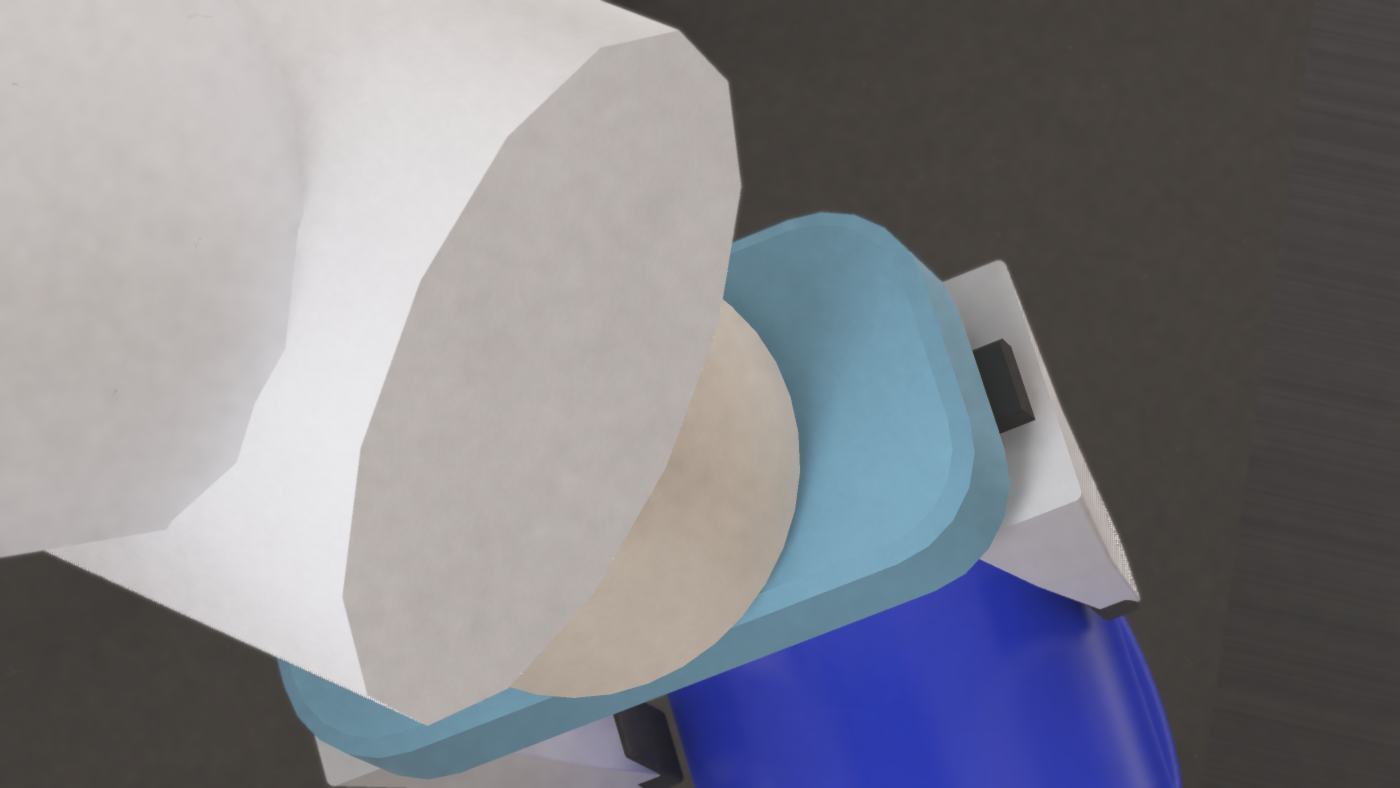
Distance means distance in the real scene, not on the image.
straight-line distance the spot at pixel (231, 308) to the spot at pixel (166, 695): 181.5 centimeters
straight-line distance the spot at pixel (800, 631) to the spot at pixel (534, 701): 4.0 centimeters
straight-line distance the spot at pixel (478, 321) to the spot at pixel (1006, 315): 19.1 centimeters
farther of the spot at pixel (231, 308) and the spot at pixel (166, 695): The spot at pixel (166, 695)
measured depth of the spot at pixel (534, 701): 67.2 centimeters
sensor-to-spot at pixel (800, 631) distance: 67.7 centimeters
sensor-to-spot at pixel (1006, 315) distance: 69.3 centimeters
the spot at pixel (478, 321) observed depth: 51.6 centimeters
